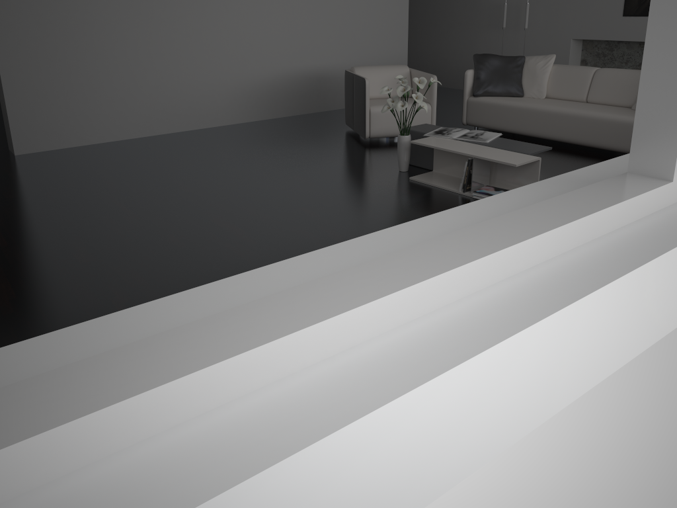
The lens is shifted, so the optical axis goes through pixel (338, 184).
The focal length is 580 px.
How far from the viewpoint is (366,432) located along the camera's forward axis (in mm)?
1394

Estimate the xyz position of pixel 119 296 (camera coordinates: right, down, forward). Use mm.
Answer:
(-1067, 546, 2842)

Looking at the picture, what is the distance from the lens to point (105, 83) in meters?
5.99

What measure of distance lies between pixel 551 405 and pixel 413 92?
4.78 metres

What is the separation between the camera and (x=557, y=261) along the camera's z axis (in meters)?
1.10

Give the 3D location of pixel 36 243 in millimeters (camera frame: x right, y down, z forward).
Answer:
(-1815, 358, 3493)

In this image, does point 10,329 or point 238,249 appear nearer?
point 10,329

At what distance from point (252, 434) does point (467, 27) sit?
926 cm

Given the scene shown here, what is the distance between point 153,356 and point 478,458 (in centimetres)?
136

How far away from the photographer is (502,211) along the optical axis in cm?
137

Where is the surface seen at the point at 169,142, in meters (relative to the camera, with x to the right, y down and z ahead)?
(-1.76, -0.43, 6.08)

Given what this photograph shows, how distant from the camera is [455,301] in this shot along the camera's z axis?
3.15 feet

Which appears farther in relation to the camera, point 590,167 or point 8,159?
point 8,159

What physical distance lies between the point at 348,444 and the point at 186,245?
7.47 feet

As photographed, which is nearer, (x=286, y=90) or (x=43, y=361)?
(x=43, y=361)

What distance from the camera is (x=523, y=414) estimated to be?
1846 mm

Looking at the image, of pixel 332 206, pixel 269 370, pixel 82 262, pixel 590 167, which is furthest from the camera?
pixel 332 206

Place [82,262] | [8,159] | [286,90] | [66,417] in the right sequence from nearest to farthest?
[66,417] < [82,262] < [8,159] < [286,90]

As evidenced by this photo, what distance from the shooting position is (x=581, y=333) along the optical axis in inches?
77.2

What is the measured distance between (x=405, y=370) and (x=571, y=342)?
1.37 m

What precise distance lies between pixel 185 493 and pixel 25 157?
5.73 m

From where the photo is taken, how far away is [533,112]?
575 cm

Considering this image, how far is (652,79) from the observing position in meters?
1.37
